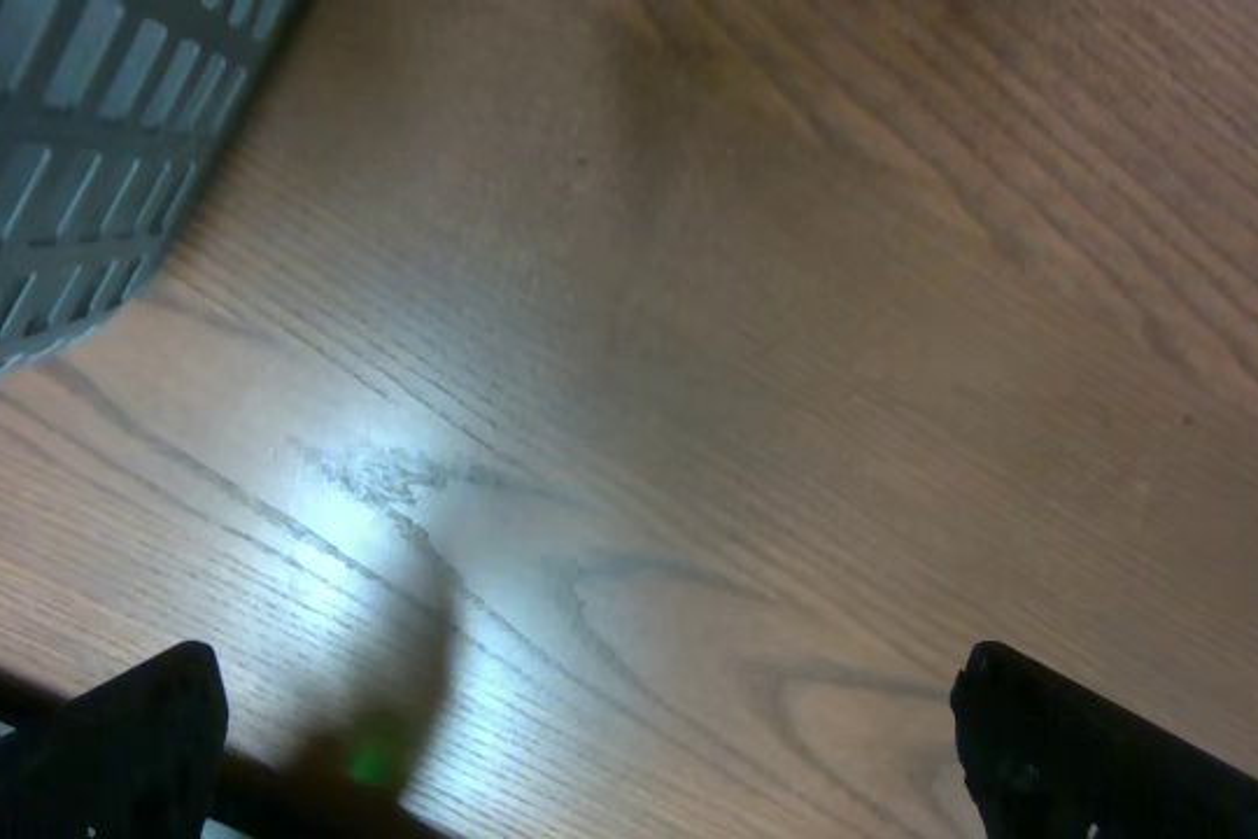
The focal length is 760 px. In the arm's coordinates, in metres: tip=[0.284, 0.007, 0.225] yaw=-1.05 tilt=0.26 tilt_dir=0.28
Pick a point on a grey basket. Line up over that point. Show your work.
Grey basket: at (36, 113)
Where the gripper would land: (547, 386)
Gap right in the image ≈ -0.110 m
Gap up in the image ≈ 0.083 m
Image right, in the arm's axes = (cos(yaw), sin(yaw)) = (cos(-1.05), sin(-1.05)) = (0.498, -0.867)
Image up, in the arm's axes = (-sin(yaw), cos(yaw)) = (0.867, 0.498)
Move = gap right * image right + gap up * image up = -0.110 * (0.498, -0.867) + 0.083 * (0.867, 0.498) = (0.017, 0.137) m
Goal = tip + move = (0.284, 0.007) + (0.017, 0.137) = (0.301, 0.144) m
Length of the move = sqrt(0.017^2 + 0.137^2) = 0.138 m
Lined up before moving (within 0.02 m)? 0.138 >= 0.02, so no
